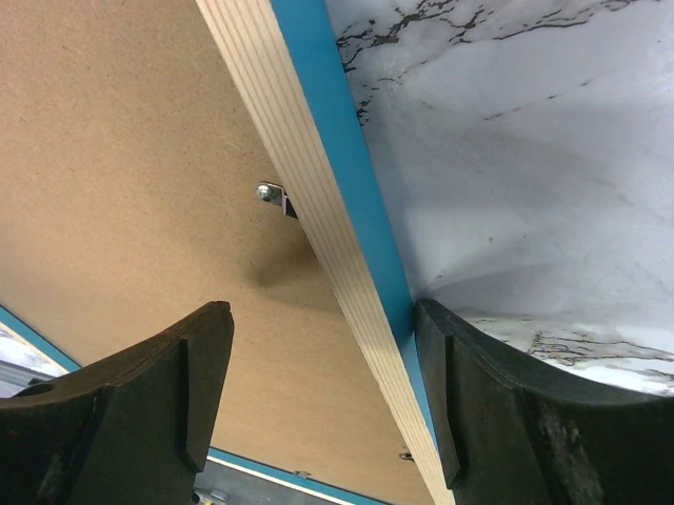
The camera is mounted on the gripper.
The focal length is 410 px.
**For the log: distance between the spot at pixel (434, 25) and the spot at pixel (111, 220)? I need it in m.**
About 0.154 m, straight-line.

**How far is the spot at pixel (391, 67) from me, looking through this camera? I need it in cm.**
About 9.2 cm from the camera.

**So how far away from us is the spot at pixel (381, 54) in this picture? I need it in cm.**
The depth is 9.1 cm.

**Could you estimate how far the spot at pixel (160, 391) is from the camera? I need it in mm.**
Somewhere near 87 mm.

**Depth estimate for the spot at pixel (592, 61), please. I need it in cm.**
Maybe 7.8 cm.

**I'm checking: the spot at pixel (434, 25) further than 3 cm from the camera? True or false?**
true

